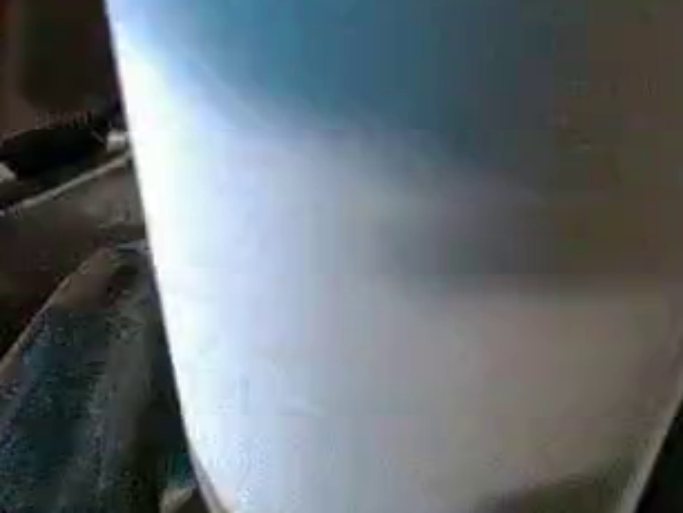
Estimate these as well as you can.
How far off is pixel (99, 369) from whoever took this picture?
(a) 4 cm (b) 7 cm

b

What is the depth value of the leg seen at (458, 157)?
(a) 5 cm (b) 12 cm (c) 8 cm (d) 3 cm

a

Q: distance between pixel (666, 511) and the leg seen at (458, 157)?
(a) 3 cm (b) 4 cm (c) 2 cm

b

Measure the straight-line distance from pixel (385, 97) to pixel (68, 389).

4 cm.

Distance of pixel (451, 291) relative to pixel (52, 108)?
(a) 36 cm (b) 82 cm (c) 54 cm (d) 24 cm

a

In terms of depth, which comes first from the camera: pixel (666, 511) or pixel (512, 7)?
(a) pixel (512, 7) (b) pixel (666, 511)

a

